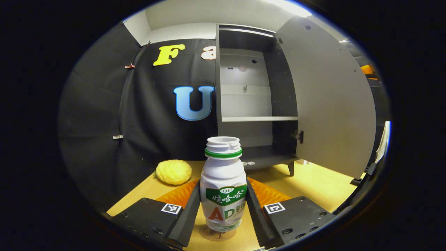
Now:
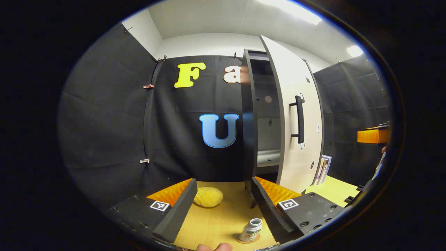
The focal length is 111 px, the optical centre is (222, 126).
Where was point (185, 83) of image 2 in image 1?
[164, 61]
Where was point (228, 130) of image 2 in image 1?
[203, 102]
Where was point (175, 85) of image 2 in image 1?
[154, 63]
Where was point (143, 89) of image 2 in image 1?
[125, 69]
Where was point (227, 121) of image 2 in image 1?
[201, 93]
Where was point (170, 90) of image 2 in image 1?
[149, 68]
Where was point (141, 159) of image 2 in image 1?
[115, 135]
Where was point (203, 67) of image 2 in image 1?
[183, 47]
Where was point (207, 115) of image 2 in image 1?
[181, 87]
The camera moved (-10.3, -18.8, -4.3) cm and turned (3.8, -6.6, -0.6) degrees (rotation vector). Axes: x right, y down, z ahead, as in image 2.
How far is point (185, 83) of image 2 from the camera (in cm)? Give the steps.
In image 1: (164, 61)
Lens distortion: too large to triangulate
Depth by eye ≈ 89.4 cm
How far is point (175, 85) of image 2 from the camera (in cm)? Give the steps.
In image 1: (154, 63)
Lens distortion: too large to triangulate
Depth by eye ≈ 88.2 cm
